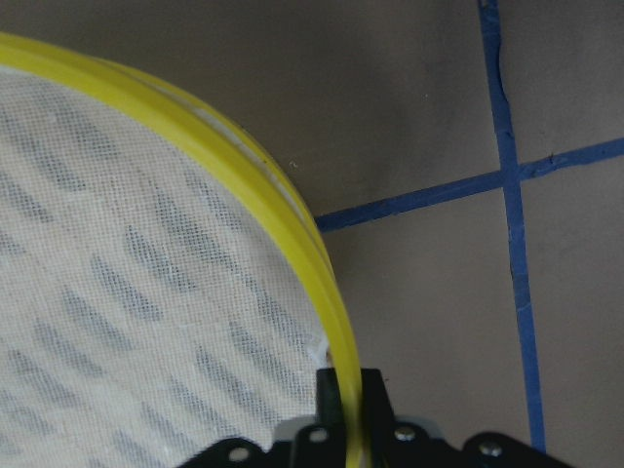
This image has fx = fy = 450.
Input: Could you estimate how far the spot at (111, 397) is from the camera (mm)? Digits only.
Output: 171
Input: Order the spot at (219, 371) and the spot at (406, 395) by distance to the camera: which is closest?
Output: spot at (219, 371)
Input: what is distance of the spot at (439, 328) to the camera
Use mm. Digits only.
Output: 277
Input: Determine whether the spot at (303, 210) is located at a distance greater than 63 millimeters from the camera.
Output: yes
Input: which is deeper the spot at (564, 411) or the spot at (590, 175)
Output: spot at (564, 411)
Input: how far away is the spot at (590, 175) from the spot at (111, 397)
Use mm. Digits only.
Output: 269
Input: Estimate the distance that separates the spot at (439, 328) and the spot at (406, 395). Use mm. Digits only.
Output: 50
